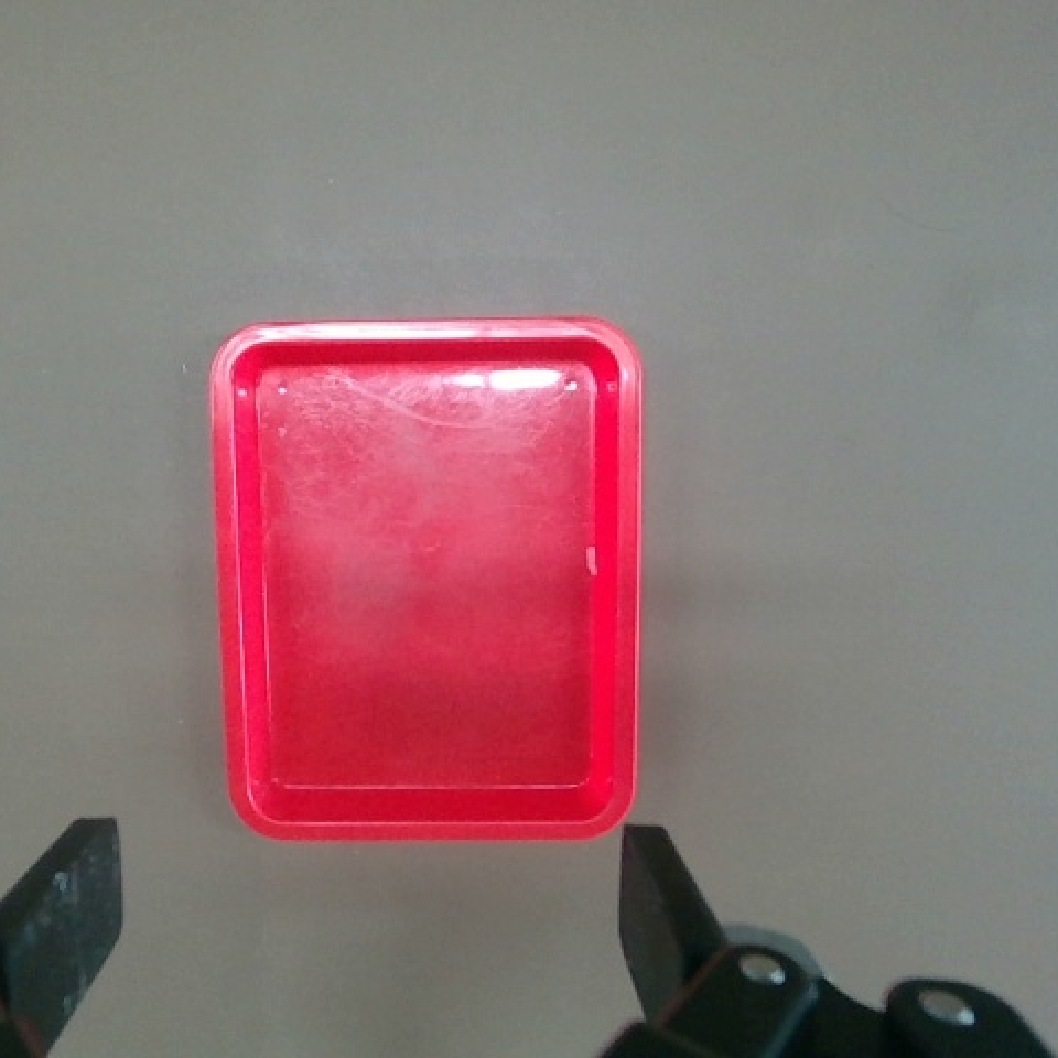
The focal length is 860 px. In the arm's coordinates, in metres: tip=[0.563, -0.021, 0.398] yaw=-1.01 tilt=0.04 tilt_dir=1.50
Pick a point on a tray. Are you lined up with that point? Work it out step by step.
Tray: pixel (419, 596)
Going straight down, the gripper lands at: (435, 568)
Error right in the image ≈ -0.010 m
Error up in the image ≈ -0.018 m
Image right, in the arm's axes = (cos(yaw), sin(yaw)) = (cos(-1.01), sin(-1.01)) = (0.532, -0.847)
Image up, in the arm's axes = (-sin(yaw), cos(yaw)) = (0.847, 0.532)
Move = error right × image right + error up × image up = -0.010 × (0.532, -0.847) + (-0.018) × (0.847, 0.532) = (-0.021, -0.001) m
Target = tip + move = (0.563, -0.021) + (-0.021, -0.001) = (0.542, -0.022) m
Length of the move = √((-0.021)² + (-0.001)²) = 0.021 m
Lined up (within 0.02 m)? 0.021 ≥ 0.02, so no
